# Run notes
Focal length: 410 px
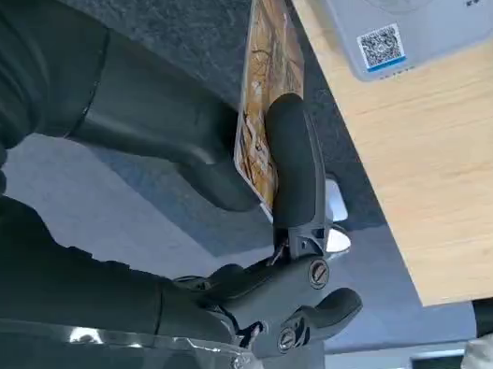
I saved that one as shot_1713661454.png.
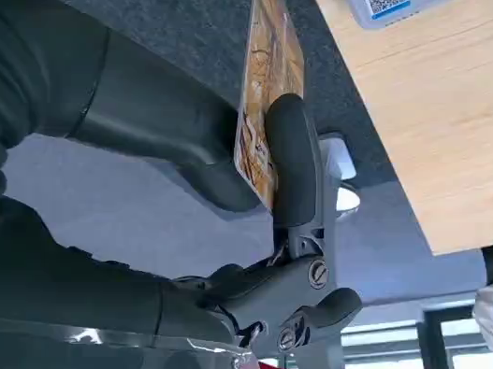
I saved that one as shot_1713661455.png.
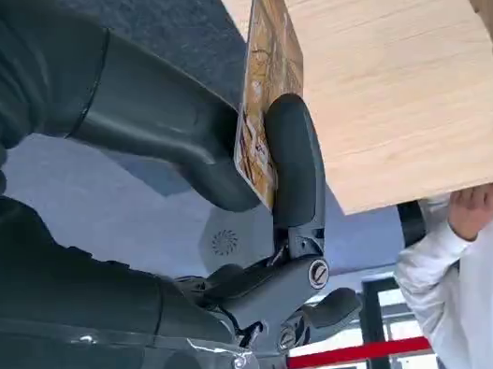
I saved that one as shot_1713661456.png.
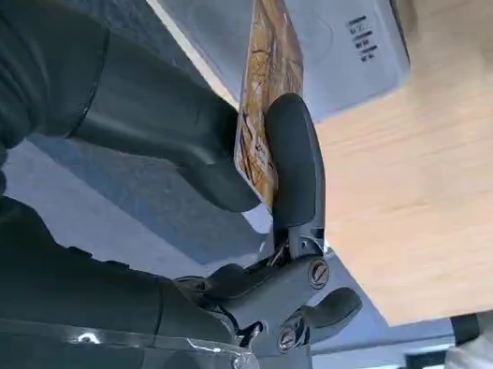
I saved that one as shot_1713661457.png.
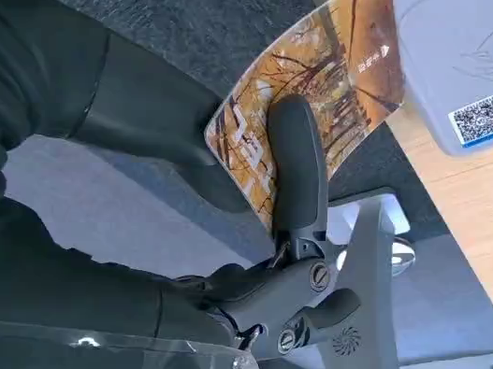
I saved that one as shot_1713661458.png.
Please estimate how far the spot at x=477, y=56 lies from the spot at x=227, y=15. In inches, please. 37.7
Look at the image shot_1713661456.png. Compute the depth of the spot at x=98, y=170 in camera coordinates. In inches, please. 79.4
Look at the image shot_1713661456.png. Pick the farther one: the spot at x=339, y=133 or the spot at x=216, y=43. spot at x=216, y=43
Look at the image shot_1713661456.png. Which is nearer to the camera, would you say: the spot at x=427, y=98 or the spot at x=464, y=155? spot at x=427, y=98
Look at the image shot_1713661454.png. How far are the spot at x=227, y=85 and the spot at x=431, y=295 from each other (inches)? 36.8
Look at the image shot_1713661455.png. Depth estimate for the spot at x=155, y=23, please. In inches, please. 48.0
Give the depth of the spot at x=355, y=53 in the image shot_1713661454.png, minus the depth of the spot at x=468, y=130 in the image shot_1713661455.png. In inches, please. -5.2
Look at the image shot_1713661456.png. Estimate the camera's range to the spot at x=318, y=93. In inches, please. 16.2
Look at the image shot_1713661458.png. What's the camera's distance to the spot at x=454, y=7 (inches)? 5.1
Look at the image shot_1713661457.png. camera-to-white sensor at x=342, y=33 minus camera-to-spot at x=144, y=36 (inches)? -37.0
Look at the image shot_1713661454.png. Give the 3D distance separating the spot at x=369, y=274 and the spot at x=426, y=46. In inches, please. 87.3
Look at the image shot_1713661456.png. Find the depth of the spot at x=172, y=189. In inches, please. 86.4
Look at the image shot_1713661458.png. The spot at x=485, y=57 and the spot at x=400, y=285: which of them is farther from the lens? spot at x=400, y=285
